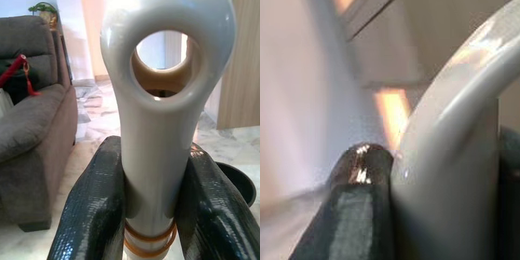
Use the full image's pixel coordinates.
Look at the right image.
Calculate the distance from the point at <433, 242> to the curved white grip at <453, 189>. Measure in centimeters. 1.0 centimetres.
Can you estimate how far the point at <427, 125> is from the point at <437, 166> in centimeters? 0.7 centimetres.
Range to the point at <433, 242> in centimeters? 7.2 centimetres.
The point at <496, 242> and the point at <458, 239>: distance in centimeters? 0.8 centimetres.
